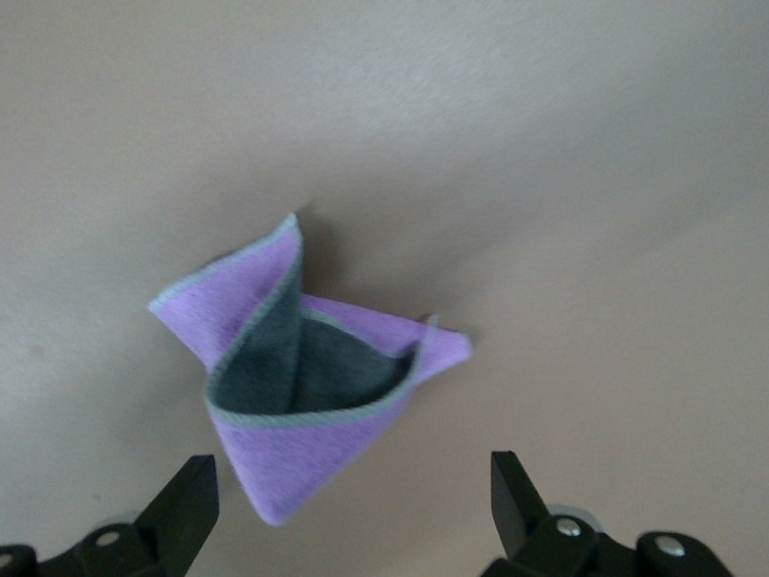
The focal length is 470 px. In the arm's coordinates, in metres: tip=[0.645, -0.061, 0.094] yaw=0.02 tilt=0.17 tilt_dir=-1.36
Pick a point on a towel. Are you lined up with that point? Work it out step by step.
Towel: at (310, 373)
Where the gripper would land: (358, 405)
Offset right in the image ≈ -0.027 m
Offset up in the image ≈ -0.010 m, ignoring height (the point only appears above the landing spot because of the viewpoint)
Image right, in the arm's axes = (cos(yaw), sin(yaw)) = (cos(0.02), sin(0.02)) = (1.000, 0.020)
Image up, in the arm's axes = (-sin(yaw), cos(yaw)) = (-0.020, 1.000)
Move = offset right × image right + offset up × image up = -0.027 × (1.000, 0.020) + (-0.010) × (-0.020, 1.000) = (-0.027, -0.011) m
Goal = tip + move = (0.645, -0.061) + (-0.027, -0.011) = (0.618, -0.072) m
Distance to move = √((-0.027)² + (-0.011)²) = 0.029 m
Lined up (within 0.02 m)? 0.029 ≥ 0.02, so no
